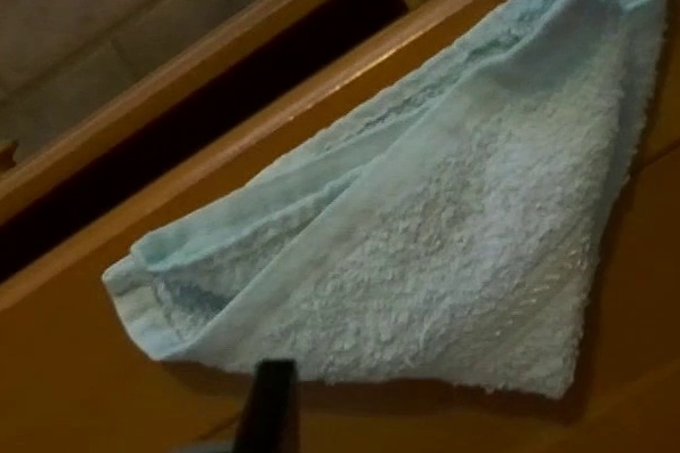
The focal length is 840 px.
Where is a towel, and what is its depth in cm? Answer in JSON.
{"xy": [390, 261], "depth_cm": 29.9}
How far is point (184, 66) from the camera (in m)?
0.398
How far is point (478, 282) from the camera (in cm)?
30.2
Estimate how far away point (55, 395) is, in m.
0.310
